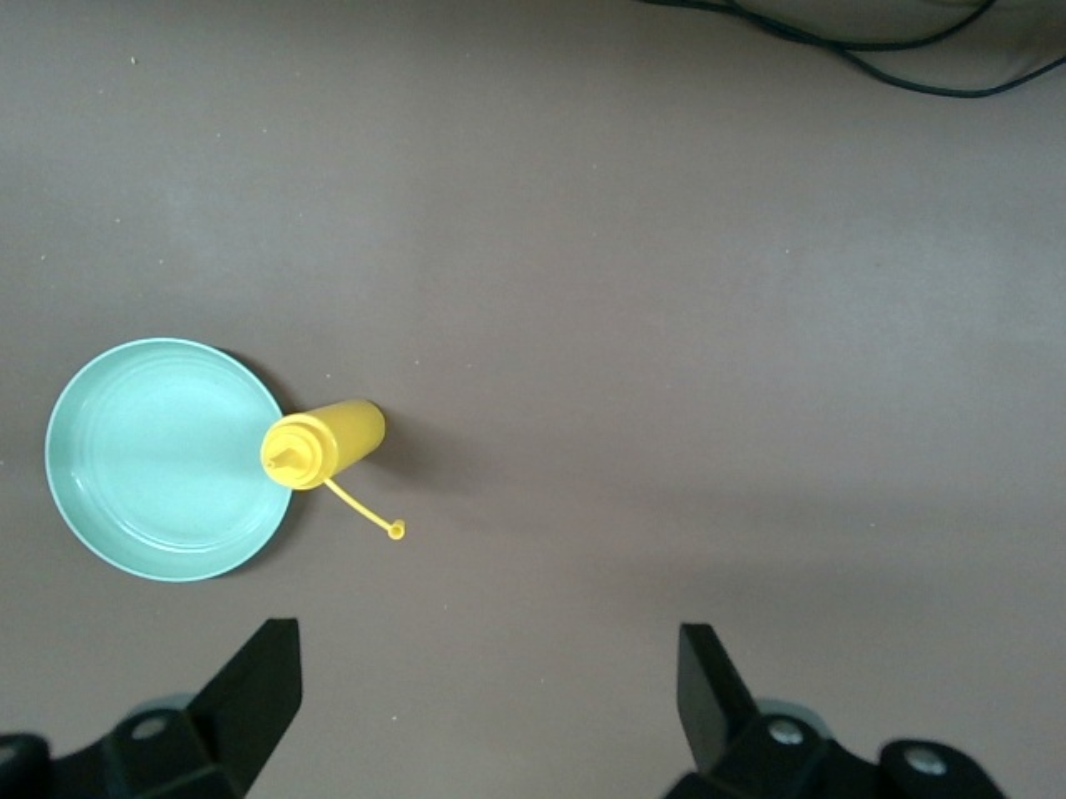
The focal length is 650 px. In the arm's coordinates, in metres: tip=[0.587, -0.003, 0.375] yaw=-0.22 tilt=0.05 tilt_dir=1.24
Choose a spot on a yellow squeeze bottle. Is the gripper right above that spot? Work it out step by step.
Yellow squeeze bottle: at (312, 445)
Where the gripper would land: (518, 443)
Offset right in the picture: about -0.122 m
Offset up in the picture: about 0.020 m
Picture right, in the arm's axes = (cos(yaw), sin(yaw)) = (cos(-0.22), sin(-0.22)) = (0.976, -0.218)
Picture up, in the arm's axes = (-sin(yaw), cos(yaw)) = (0.218, 0.976)
Move = offset right * picture right + offset up * picture up = -0.122 * (0.976, -0.218) + 0.020 * (0.218, 0.976) = (-0.115, 0.046) m
New position = tip + move = (0.587, -0.003) + (-0.115, 0.046) = (0.472, 0.043) m
Length of the move = sqrt((-0.115)^2 + 0.046^2) = 0.124 m
Lined up (within 0.02 m)? 0.124 >= 0.02, so no
